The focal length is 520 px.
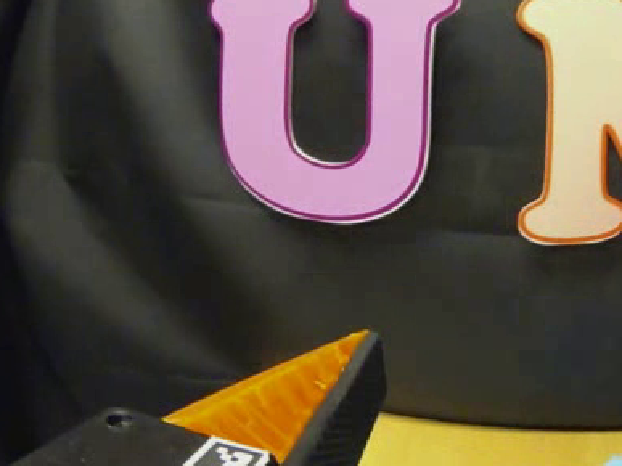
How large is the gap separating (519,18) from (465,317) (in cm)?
39.1

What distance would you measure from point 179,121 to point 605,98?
542 millimetres

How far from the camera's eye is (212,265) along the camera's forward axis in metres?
0.718

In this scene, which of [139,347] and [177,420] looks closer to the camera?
[177,420]

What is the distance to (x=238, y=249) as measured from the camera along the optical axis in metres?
0.687

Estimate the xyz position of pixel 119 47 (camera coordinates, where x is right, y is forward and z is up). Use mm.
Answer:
(-320, 718, 286)

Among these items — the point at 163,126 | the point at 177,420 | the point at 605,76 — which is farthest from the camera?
the point at 163,126

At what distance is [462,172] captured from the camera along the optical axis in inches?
20.73

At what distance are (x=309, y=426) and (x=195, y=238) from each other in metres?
0.627

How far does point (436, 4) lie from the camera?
478 millimetres

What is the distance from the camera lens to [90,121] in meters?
0.758

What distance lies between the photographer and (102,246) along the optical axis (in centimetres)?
77.9

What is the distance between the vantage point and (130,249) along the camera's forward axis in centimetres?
76.9

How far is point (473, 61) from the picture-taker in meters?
0.496

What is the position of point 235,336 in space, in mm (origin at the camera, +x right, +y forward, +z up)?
(-120, 744, -173)

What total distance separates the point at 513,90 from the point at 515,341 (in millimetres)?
328

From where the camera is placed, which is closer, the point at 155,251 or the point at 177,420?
the point at 177,420

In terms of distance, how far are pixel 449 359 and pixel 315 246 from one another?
0.726ft

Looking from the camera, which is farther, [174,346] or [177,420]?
[174,346]

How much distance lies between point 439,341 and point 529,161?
270mm

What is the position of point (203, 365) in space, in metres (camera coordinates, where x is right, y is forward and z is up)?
(-0.183, 0.779, -0.237)

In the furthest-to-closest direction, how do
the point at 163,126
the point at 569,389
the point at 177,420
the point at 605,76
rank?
the point at 163,126, the point at 569,389, the point at 605,76, the point at 177,420

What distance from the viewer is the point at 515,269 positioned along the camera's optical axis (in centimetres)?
53.0
